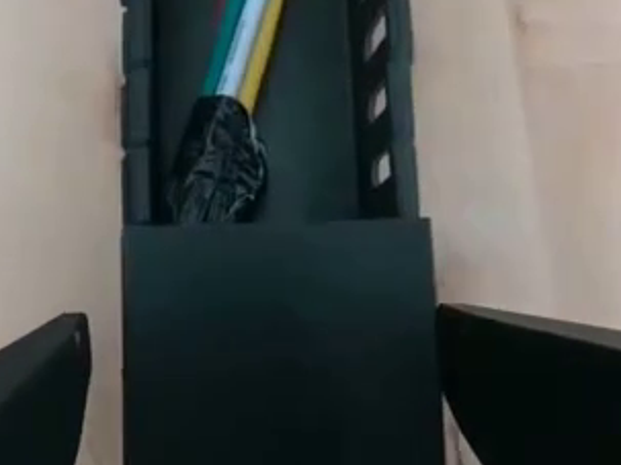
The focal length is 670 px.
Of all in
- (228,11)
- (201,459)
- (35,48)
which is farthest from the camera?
(35,48)

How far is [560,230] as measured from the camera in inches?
6.45

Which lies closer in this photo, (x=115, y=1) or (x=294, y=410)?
(x=294, y=410)

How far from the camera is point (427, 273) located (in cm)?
9.9

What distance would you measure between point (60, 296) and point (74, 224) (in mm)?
17

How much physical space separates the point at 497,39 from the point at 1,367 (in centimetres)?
13.8

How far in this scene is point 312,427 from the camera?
9.5 centimetres

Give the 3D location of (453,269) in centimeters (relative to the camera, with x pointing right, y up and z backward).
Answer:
(3.2, -0.8, -16.0)

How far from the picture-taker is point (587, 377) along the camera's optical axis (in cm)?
8.1

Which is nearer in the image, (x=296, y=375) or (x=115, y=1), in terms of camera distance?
(x=296, y=375)

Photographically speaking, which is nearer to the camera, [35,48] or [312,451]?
[312,451]

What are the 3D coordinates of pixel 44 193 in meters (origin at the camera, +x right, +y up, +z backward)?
(-0.064, 0.009, -0.153)

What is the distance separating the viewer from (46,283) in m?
0.150

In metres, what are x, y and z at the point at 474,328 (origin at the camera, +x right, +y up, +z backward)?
(0.022, -0.013, -0.097)

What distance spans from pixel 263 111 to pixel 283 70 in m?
0.010

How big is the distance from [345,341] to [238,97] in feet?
0.193

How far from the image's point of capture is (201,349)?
0.094 meters

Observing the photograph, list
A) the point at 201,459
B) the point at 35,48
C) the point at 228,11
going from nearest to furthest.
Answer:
the point at 201,459
the point at 228,11
the point at 35,48

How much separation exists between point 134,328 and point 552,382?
55 mm

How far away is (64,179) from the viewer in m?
0.154

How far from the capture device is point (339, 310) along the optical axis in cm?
9.7

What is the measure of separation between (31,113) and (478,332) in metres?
0.116

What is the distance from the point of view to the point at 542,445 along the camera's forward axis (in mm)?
88
